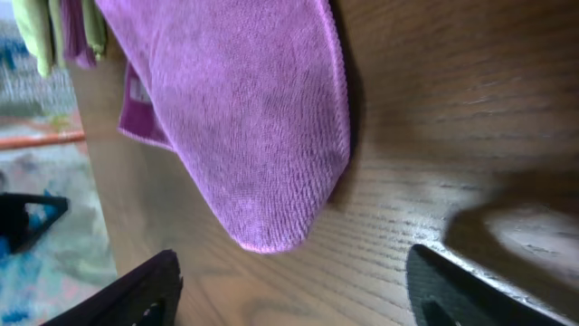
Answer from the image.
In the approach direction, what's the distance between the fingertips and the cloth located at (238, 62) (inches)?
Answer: 3
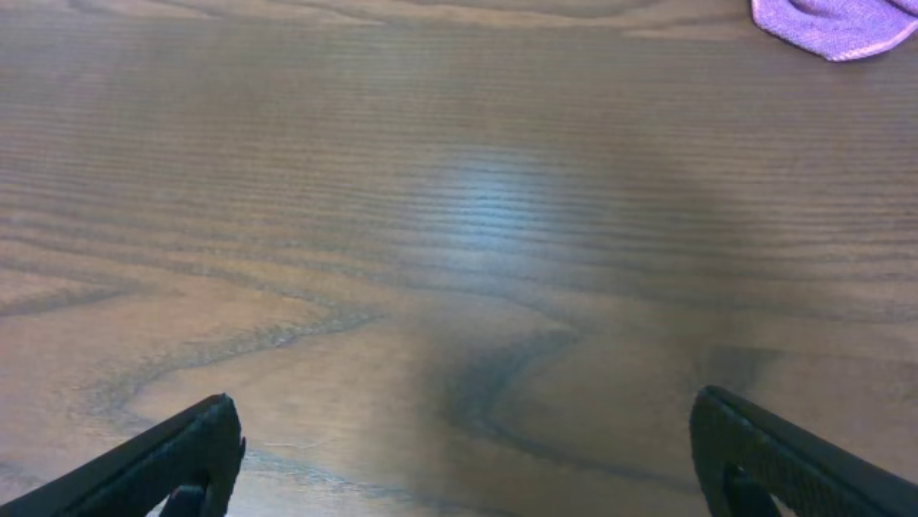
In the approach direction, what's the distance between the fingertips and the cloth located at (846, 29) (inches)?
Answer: 8
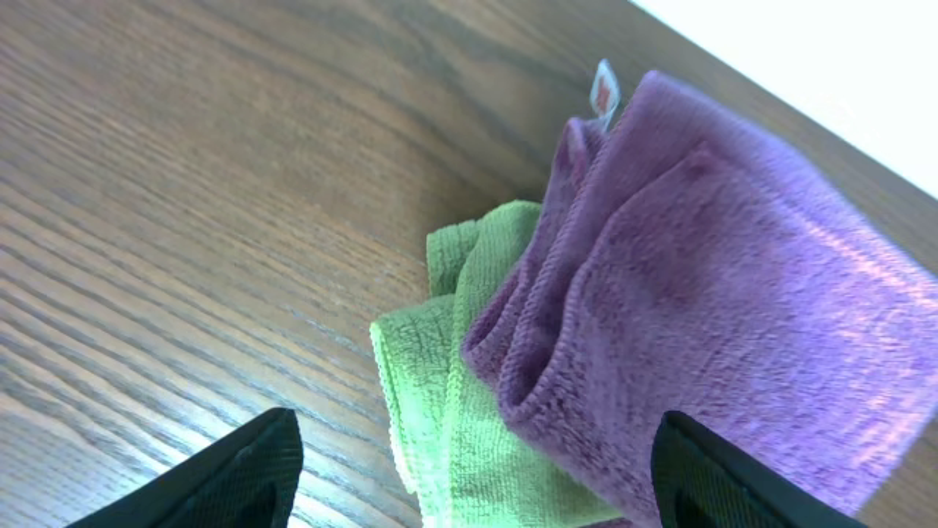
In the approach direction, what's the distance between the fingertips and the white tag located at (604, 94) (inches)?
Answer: 5
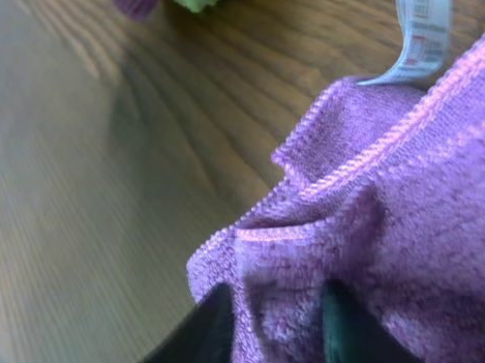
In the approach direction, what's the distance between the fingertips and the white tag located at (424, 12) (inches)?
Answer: 2
